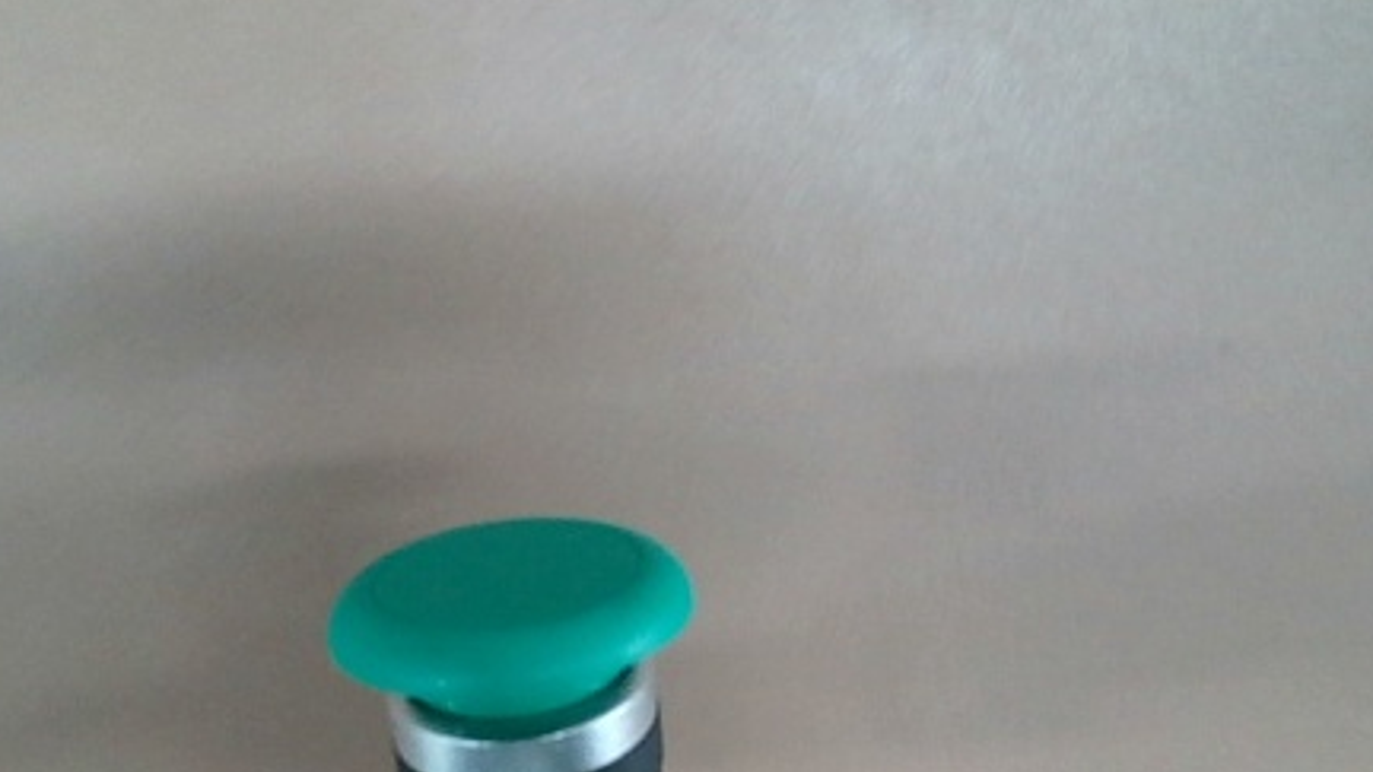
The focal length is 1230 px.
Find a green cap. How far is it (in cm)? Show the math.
Location: (487, 621)
Edges: (333, 646), (691, 591)
Size in pixels = sqrt((691 - 333)^2 + (646 - 591)^2) = 362 px
Physical size ≈ 3.8 cm
Distance = focal length * physical size / size in pixels = 1230 * 3.8 / 362 = 12.9 cm
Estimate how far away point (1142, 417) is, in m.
0.241
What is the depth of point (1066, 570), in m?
0.249
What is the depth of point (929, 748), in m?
0.259
